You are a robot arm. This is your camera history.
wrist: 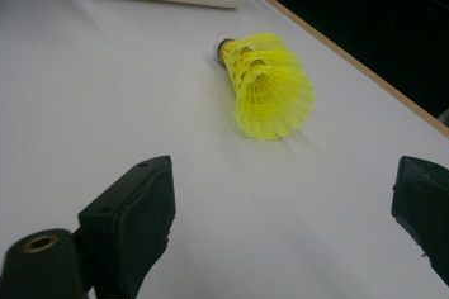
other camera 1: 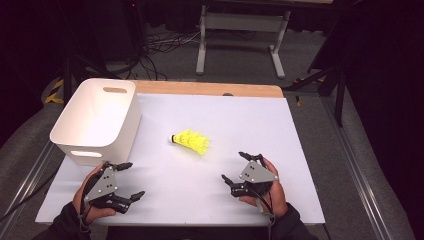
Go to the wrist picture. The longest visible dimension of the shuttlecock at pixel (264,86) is 9.3 centimeters.
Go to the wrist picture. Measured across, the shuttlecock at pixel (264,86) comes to 5.6 centimeters.
